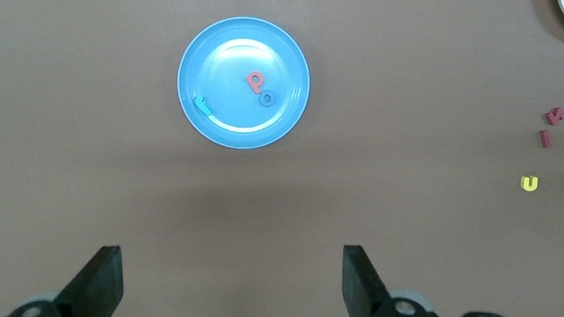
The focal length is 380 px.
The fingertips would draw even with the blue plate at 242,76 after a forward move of 42.3 centimeters.
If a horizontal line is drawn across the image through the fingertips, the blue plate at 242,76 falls above it.
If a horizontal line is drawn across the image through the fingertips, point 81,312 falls below it.
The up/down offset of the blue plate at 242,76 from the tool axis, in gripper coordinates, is 8.0 centimeters up.
